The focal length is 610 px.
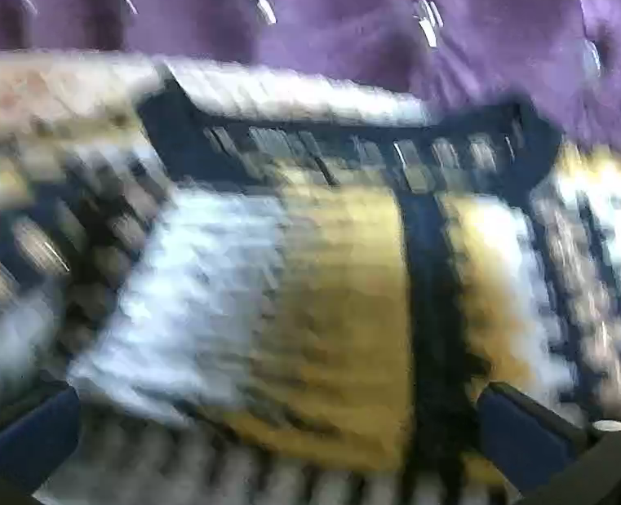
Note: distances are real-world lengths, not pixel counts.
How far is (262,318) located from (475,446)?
0.07m

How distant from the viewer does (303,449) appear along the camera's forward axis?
0.14m

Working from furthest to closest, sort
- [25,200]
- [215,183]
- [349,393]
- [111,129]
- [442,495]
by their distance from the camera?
[111,129] → [215,183] → [25,200] → [349,393] → [442,495]

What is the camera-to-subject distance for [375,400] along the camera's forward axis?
0.16 m

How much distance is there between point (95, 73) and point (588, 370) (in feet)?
1.01

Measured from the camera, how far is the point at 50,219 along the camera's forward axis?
0.21 meters

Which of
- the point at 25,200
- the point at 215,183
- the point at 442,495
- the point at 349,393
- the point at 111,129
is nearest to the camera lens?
the point at 442,495

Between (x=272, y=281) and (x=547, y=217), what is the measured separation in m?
0.11

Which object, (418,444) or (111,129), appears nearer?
(418,444)

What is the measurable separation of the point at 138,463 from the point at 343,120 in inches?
7.78

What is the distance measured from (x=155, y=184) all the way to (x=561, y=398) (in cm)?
17.1

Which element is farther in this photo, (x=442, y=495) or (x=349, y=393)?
(x=349, y=393)

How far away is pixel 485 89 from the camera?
29.1 centimetres

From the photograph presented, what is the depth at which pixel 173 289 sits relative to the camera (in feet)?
0.62

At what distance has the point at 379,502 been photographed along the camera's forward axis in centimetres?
13.6

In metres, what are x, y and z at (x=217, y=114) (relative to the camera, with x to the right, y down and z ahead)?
(-0.045, -0.068, 0.291)

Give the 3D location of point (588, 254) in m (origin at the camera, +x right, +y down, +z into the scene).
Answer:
(0.102, 0.001, 0.206)

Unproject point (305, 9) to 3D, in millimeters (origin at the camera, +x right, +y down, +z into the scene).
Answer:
(-2, -132, 312)

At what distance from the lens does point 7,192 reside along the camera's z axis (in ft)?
0.72

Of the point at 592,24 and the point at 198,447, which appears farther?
the point at 592,24

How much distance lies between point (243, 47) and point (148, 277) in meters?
0.19

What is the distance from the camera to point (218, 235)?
0.21 metres

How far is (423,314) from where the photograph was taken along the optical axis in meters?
0.18
